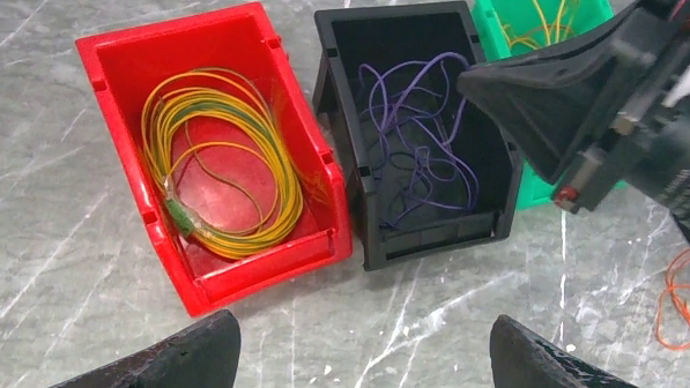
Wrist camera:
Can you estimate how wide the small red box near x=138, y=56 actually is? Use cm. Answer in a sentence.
The real width of the small red box near x=138, y=56 is roughly 12.0 centimetres.
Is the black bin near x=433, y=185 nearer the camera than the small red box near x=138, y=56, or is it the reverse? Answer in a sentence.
When the black bin near x=433, y=185 and the small red box near x=138, y=56 are compared by distance to the camera, the closer is the small red box.
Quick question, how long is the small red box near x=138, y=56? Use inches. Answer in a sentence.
Judging from the image, the small red box near x=138, y=56 is about 7.2 inches long.
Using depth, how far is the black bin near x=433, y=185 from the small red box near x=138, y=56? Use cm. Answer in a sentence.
The actual distance between the black bin near x=433, y=185 and the small red box near x=138, y=56 is close to 23.4 centimetres.
